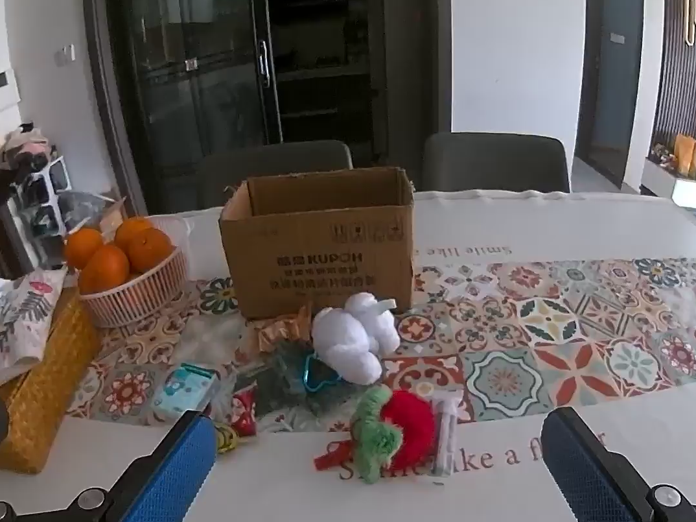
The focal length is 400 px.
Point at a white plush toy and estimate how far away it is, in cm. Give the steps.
Position in the image: (352, 335)
Edges: (322, 310), (390, 353)
Size in the image = sqrt((390 - 322)^2 + (353 - 310)^2) = 80 px
Actual size: about 8.8 cm
Depth = focal length * actual size / size in the image = 400 * 8.8 / 80 = 44.0 cm
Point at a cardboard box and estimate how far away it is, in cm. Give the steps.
Position in the image: (323, 238)
Edges: (224, 249), (412, 237)
Size in the image = sqrt((412 - 224)^2 + (249 - 237)^2) = 188 px
Actual size: about 22.7 cm
Depth = focal length * actual size / size in the image = 400 * 22.7 / 188 = 48.3 cm
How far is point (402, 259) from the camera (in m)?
0.477
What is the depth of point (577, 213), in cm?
76.8
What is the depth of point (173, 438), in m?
0.089
